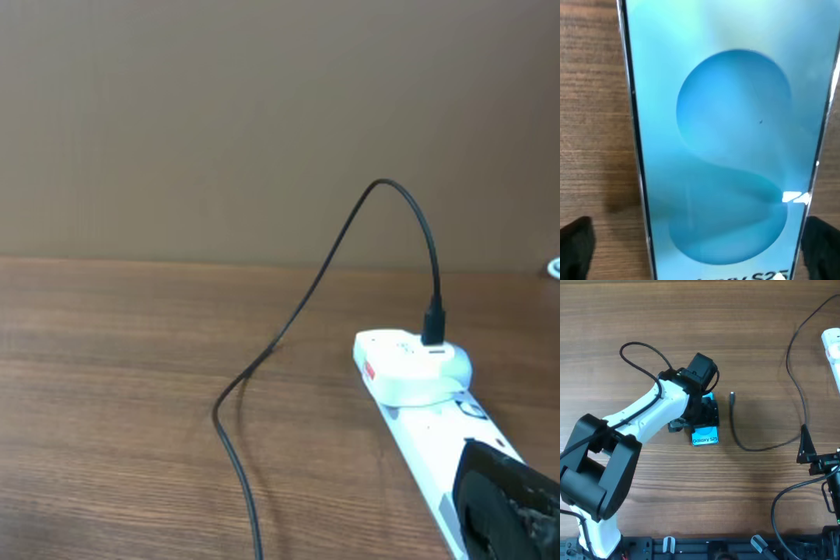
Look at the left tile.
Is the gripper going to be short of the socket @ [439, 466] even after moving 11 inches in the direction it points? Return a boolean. false
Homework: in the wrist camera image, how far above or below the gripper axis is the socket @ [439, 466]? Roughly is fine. Looks like 6 inches down.
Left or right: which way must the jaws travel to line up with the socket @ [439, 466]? The socket @ [439, 466]? right.
